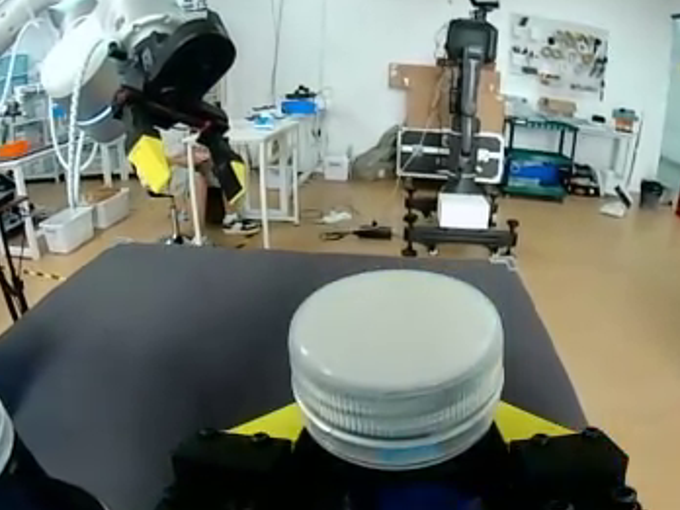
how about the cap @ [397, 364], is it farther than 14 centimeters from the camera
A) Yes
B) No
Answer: B
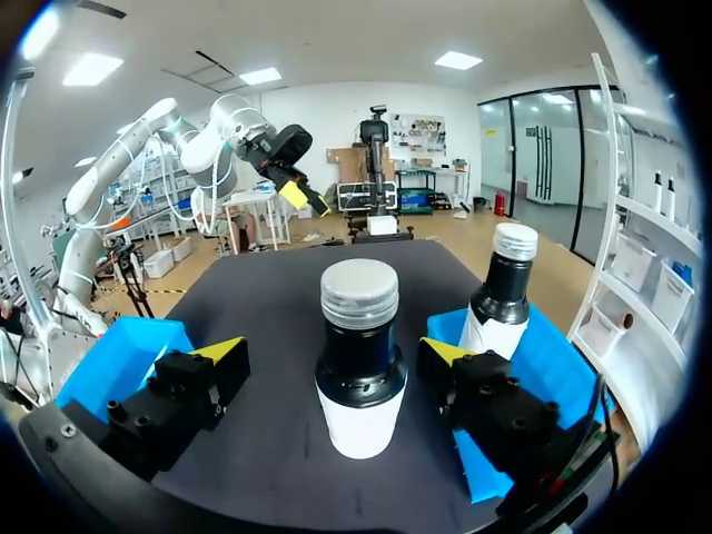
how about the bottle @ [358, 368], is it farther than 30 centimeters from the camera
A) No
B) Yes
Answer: A
